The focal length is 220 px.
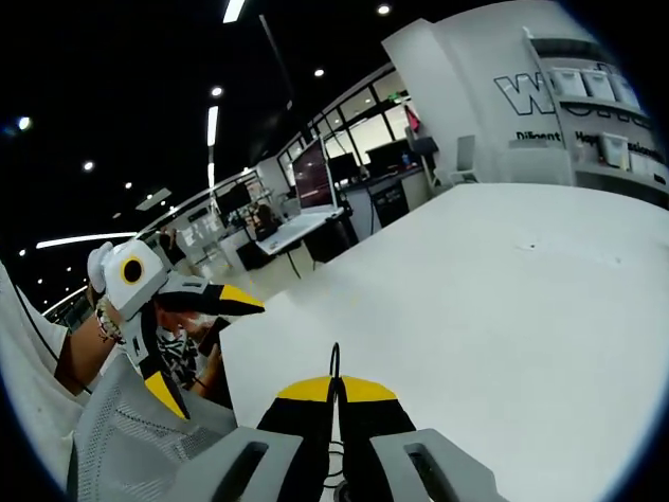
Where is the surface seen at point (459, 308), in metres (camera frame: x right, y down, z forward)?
(0.187, 0.084, 0.289)

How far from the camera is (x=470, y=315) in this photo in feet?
0.878

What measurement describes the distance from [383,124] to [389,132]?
0.181m

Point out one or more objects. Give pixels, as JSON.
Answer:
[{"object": "ring", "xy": [335, 362]}]

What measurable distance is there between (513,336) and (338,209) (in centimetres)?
56.6

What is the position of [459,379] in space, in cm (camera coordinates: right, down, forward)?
(13.9, 14.0, 18.9)

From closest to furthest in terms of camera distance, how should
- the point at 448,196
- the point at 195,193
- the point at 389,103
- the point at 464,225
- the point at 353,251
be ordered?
the point at 464,225 → the point at 353,251 → the point at 448,196 → the point at 389,103 → the point at 195,193

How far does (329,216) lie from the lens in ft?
2.164

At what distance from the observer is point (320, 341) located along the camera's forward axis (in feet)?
1.129

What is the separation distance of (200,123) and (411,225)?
3490mm

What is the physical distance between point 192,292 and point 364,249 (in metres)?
0.501

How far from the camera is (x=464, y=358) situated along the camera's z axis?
8.29 inches

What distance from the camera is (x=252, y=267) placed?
3655 millimetres

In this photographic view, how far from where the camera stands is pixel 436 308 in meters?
0.312

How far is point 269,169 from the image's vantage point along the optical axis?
16.939ft

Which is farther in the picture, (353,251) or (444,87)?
(444,87)

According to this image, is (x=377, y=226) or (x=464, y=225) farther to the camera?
(x=377, y=226)

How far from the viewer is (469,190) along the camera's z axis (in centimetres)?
84.3
